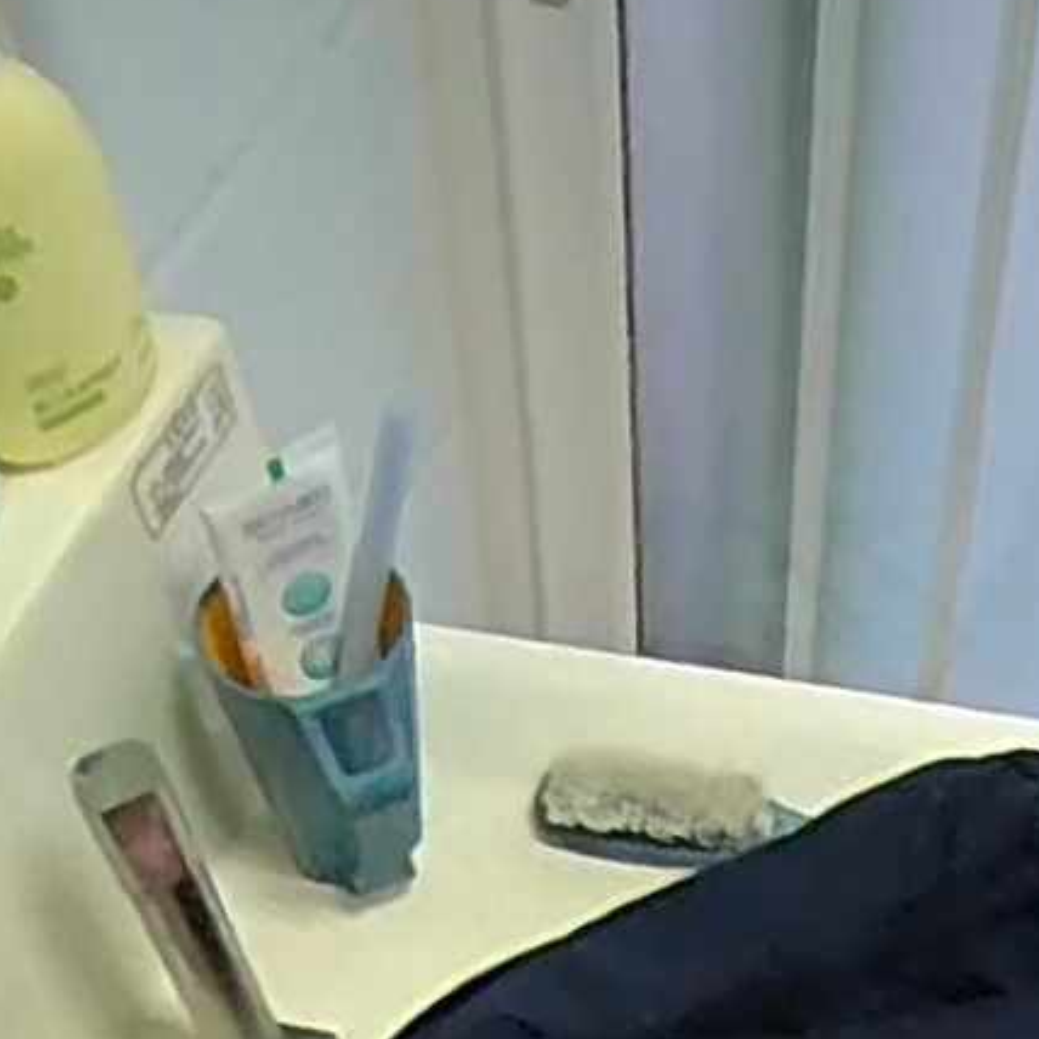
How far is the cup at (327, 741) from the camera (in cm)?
62.8
